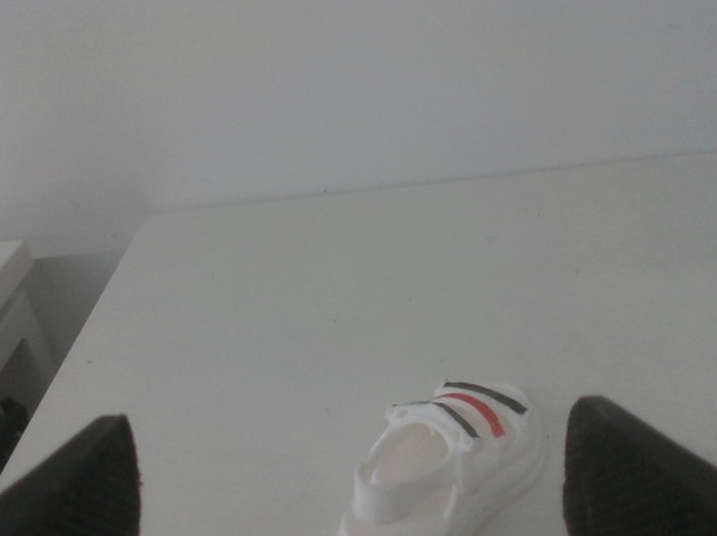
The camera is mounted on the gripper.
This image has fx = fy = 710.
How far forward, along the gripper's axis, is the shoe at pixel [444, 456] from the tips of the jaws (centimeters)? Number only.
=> 14
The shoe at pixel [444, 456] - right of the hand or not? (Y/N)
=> Y
